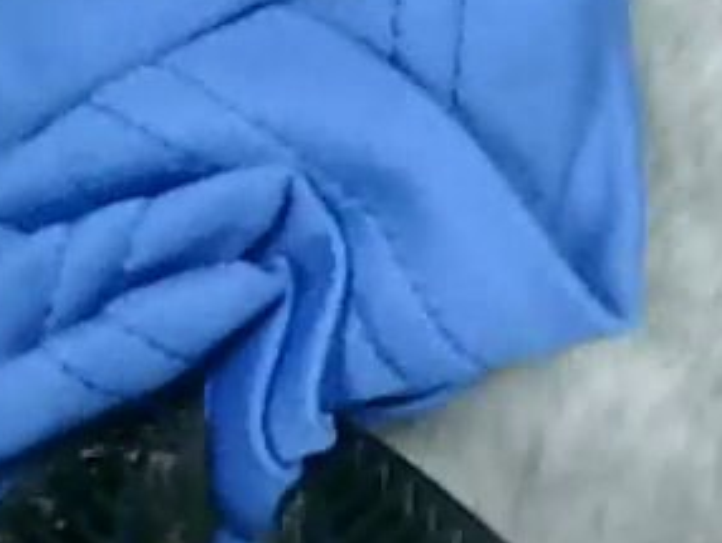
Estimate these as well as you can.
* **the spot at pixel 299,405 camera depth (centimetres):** 11.7
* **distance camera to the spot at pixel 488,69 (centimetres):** 11.6
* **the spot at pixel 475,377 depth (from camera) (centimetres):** 12.1
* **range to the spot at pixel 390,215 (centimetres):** 11.6
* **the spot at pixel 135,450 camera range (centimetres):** 11.4
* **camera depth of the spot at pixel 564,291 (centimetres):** 11.5
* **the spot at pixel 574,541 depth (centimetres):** 12.9
